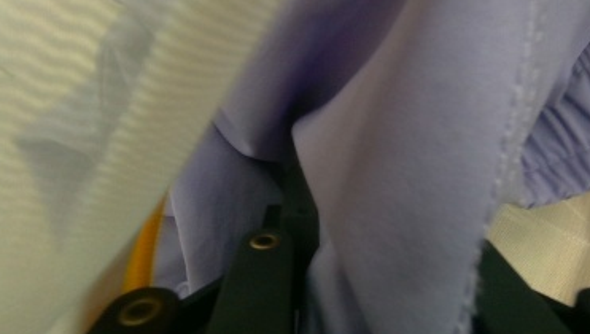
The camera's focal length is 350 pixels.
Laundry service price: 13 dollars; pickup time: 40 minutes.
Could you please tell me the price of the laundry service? The laundry service price is 13 dollars.
does pixel (302,223) sit closer to the lens than pixel (395,186) does
True or false? false
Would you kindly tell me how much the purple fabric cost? I'm sorry, but I can't tell from the photo how much it cost.
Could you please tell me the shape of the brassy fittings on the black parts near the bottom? They are round and ring-like, each with a dark centre.
What distance is the lilac garment at (388,172) from the camera at? 61 mm
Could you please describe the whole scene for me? This is a close-up, slightly blurry view of soft lilac fabric with folds, a stitched seam and a gathered section at the right. Pale, faintly striped material fills the left side, and black gripper parts with brassy round fittings reach in from the bottom. A small strip of yellow-orange also shows at the lower left.
